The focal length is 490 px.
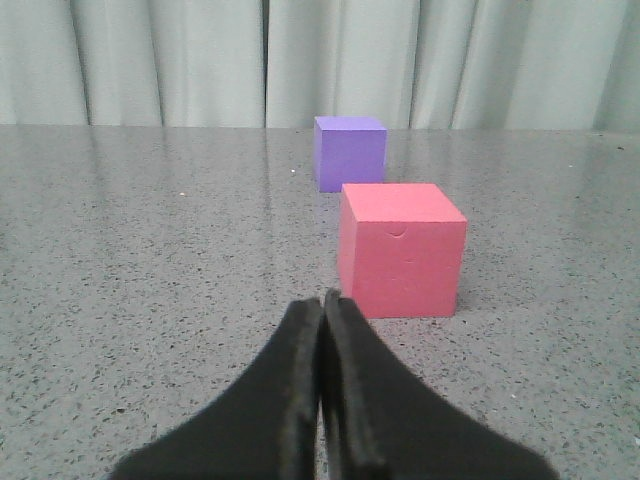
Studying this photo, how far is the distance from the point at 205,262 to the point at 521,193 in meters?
0.32

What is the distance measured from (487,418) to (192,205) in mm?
296

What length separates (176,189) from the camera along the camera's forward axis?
460 mm

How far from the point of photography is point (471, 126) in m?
0.74

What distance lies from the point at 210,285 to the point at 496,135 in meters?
0.54

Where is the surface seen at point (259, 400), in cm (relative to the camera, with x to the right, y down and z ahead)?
(-0.9, 2.7, 7.4)

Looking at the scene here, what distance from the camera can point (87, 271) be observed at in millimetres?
316

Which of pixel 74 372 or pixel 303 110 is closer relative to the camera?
pixel 74 372

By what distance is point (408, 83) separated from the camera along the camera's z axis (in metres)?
0.69

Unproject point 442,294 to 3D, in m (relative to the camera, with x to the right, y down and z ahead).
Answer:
(0.067, 0.042, 0.272)

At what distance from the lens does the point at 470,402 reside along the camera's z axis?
22.0 cm

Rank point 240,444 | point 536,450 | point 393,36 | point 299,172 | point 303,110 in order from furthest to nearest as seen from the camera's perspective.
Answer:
1. point 303,110
2. point 393,36
3. point 299,172
4. point 536,450
5. point 240,444

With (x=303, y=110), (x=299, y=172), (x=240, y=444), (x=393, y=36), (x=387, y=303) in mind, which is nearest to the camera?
(x=240, y=444)

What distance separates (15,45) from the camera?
624 mm

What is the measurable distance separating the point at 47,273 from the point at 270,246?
0.14 meters

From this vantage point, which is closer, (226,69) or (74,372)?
(74,372)

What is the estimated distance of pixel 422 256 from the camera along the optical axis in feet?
0.86

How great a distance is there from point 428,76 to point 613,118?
31.0 centimetres

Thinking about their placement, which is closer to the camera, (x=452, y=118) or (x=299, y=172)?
(x=299, y=172)

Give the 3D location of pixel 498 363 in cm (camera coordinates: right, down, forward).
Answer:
(8.8, 7.2, 24.5)

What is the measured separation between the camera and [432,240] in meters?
0.26

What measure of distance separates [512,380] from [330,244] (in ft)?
0.53

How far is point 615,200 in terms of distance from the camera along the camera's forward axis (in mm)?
468
